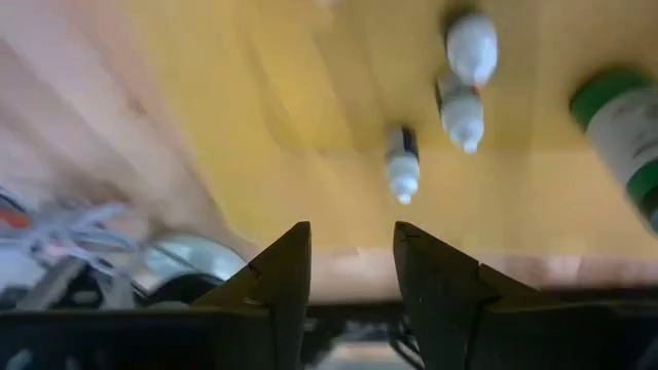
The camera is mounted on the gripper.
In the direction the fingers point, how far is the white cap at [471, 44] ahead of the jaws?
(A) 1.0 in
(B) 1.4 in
B
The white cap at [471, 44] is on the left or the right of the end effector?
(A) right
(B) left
A
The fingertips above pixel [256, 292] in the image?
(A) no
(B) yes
B
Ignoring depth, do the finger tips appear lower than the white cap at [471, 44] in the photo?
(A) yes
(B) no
A
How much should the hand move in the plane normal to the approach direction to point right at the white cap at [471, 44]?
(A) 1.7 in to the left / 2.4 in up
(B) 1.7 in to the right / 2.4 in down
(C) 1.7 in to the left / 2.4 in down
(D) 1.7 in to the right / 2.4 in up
D
